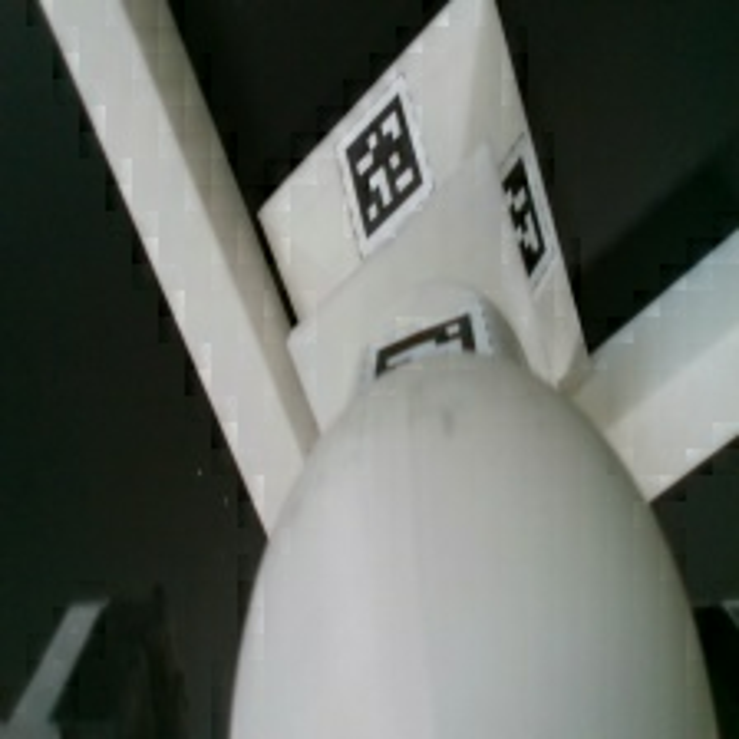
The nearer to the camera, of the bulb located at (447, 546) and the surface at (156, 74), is the bulb located at (447, 546).
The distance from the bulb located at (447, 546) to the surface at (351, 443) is 17 mm.
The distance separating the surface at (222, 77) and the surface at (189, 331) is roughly 51 mm.
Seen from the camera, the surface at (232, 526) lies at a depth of 215 mm.
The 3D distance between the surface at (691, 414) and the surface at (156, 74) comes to 173 mm.
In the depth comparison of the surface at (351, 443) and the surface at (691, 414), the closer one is the surface at (351, 443).
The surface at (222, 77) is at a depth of 175 mm.
